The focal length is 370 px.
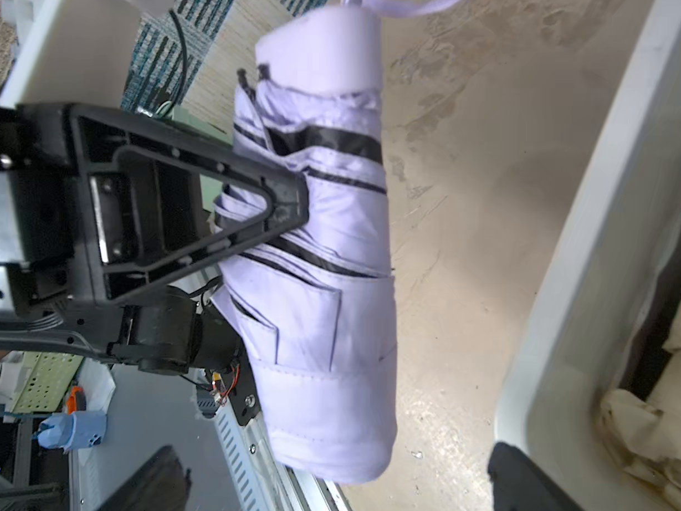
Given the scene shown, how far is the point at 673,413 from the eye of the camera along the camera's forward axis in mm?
152

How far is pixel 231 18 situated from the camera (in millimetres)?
601

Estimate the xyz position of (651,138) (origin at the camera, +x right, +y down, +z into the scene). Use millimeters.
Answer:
(118, -41, 143)

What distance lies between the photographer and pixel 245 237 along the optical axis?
0.138m

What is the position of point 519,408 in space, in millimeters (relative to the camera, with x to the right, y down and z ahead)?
(65, 52, 136)

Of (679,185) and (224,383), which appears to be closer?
(679,185)

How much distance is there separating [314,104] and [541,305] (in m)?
0.108

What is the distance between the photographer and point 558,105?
31.1 cm

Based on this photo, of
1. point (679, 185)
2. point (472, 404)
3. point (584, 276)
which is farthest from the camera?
point (472, 404)

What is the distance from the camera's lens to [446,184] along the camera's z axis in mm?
362

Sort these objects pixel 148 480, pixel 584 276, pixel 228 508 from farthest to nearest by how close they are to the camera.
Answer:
pixel 228 508, pixel 584 276, pixel 148 480

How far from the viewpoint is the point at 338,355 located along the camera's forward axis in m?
0.141

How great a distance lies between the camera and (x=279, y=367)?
0.484 feet

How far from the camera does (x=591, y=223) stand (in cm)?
13.8

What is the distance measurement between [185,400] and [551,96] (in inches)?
22.80

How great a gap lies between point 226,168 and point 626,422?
19.6cm

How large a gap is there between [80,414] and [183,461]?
0.328 meters

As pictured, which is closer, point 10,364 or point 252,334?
point 252,334

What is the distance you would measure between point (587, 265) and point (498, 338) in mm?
169

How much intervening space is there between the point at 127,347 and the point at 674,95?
448mm

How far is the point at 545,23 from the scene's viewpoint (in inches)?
13.35

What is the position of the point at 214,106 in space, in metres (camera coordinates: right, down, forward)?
(-0.219, -0.241, 0.650)
